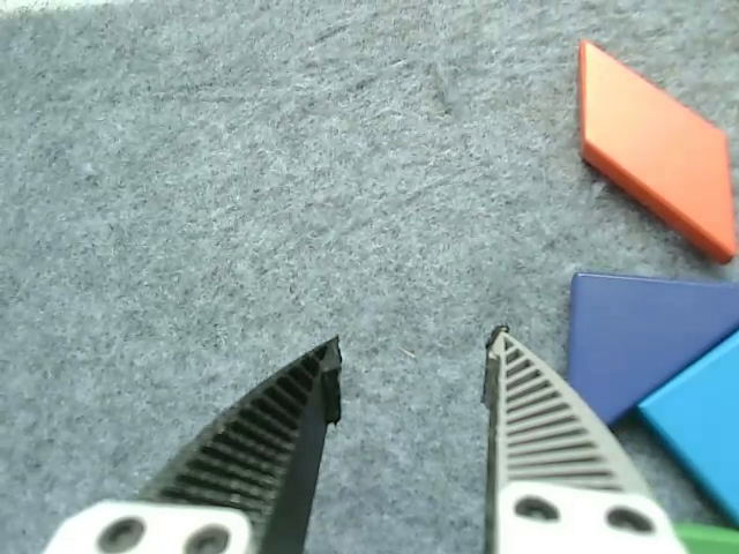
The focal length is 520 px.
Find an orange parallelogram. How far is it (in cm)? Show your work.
Location: (658, 151)
Opposite edges: (624, 191), (688, 108)
Span in pixels = √((688 - 624)² + (191 - 108)²) = 105 px
Physical span ≈ 2.7 cm
Depth = focal length · physical span / span in pixels = 520 · 2.7 / 105 = 13.4 cm
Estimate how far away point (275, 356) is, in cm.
16.4
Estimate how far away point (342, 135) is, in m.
0.178
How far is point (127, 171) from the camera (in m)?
0.199
